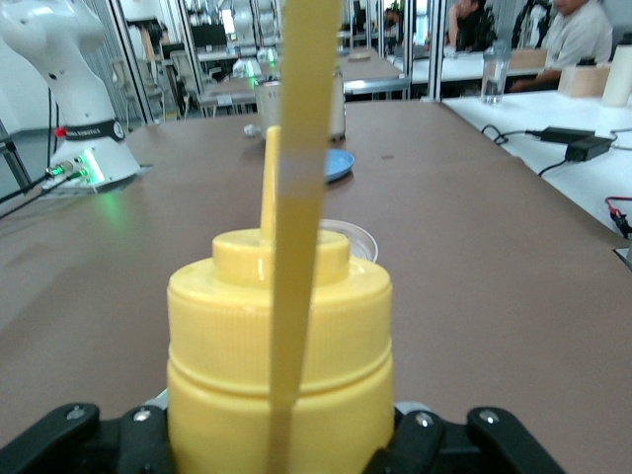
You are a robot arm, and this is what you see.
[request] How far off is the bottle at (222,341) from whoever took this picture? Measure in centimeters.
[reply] 8.3 cm
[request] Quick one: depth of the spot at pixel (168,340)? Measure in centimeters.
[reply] 45.1 cm
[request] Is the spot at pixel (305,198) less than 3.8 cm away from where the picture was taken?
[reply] no
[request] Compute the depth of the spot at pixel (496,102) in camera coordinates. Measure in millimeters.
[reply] 1402 mm
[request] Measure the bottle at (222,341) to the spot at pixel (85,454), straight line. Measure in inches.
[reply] 2.0 in
